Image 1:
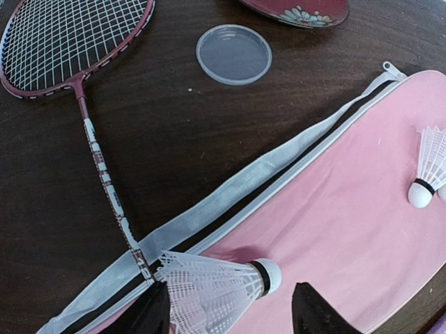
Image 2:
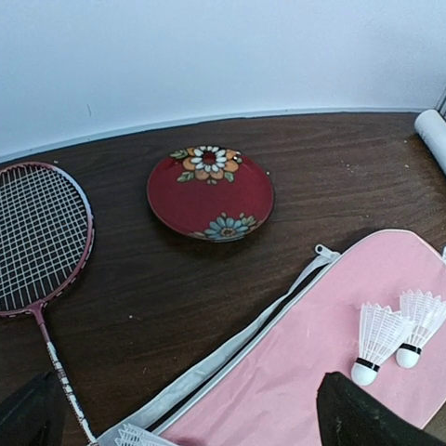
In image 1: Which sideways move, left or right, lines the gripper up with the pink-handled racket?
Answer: left
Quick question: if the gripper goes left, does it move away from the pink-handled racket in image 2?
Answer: no
